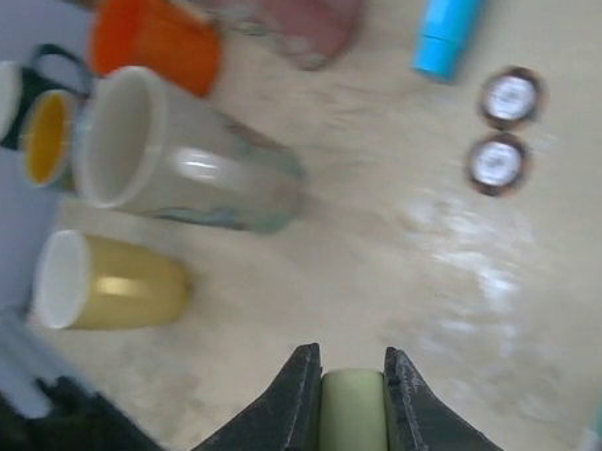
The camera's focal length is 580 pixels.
(1) Turn the image a quarter turn counterclockwise. Which of the handle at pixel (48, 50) or the yellow mug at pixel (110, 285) would then be further left? Format: JSON
Solution: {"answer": "the handle"}
(2) If y increases upward from the bottom of the image, is the y of the handle minus the y of the yellow mug positive or negative? Format: JSON
Solution: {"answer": "positive"}
